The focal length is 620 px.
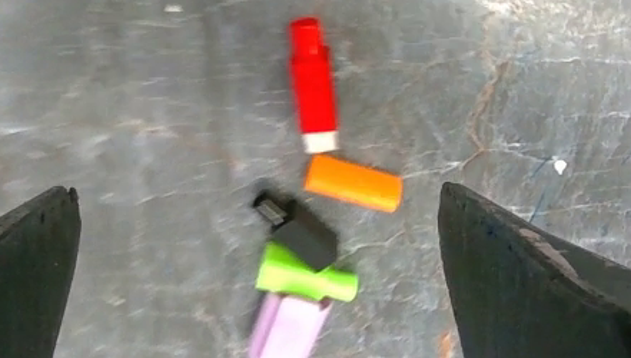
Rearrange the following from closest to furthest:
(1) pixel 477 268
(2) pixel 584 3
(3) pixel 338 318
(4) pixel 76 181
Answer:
(1) pixel 477 268 → (2) pixel 584 3 → (4) pixel 76 181 → (3) pixel 338 318

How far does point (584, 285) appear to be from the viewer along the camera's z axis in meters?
0.09

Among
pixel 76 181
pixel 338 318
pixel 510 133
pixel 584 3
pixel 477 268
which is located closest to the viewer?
pixel 477 268

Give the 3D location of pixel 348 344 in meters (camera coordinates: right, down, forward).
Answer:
(0.012, 0.065, 0.256)

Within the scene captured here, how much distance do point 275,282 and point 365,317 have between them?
0.144 feet

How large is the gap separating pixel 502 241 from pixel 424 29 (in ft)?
0.29

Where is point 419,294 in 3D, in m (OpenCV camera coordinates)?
(0.038, 0.042, 0.238)

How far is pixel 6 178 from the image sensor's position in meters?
0.22

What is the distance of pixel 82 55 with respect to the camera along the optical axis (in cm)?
19.2

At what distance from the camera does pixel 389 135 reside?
202 millimetres

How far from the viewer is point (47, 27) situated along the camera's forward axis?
18.7 centimetres

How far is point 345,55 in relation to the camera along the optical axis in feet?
0.61

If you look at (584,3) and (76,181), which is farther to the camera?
(76,181)

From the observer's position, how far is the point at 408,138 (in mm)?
202

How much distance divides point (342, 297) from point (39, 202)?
0.421ft

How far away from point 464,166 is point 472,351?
0.285 ft

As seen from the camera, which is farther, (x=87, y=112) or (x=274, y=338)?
(x=274, y=338)

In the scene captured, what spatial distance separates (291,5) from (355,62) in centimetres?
2.6

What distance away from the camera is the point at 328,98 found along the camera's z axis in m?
0.18

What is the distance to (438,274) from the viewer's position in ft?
0.76

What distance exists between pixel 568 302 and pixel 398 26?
0.11m

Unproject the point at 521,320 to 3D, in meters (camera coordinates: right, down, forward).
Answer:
(0.033, 0.023, 0.106)

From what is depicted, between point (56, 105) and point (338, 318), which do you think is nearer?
point (56, 105)
